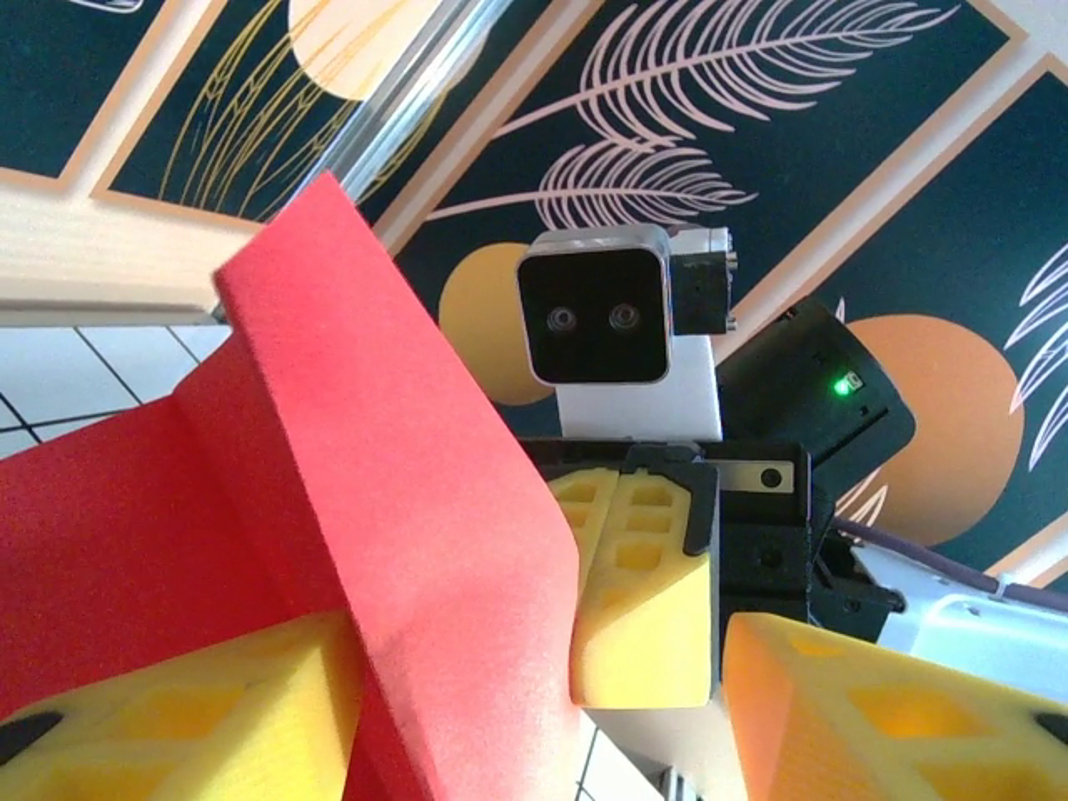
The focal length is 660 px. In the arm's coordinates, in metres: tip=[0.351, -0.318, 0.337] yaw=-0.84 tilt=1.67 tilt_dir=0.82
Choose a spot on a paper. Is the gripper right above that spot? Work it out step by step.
Paper: pixel (384, 484)
Spot straight below the gripper: (494, 686)
Error right in the picture ≈ -0.033 m
Error up in the picture ≈ -0.007 m (measured in the arm's xy plane; from this camera angle, the point appears above the landing spot)
Picture right, in the arm's axes = (cos(yaw), sin(yaw)) = (cos(-0.84), sin(-0.84)) = (0.667, -0.745)
Picture up, in the arm's axes = (-sin(yaw), cos(yaw)) = (0.745, 0.667)
Move = error right * picture right + error up * picture up = -0.033 * (0.667, -0.745) + (-0.007) * (0.745, 0.667) = (-0.027, 0.020) m
Goal = tip + move = (0.351, -0.318) + (-0.027, 0.020) = (0.324, -0.298) m
Distance to move = sqrt((-0.027)^2 + 0.020^2) = 0.034 m
Lined up (within 0.02 m)? 0.034 >= 0.02, so no
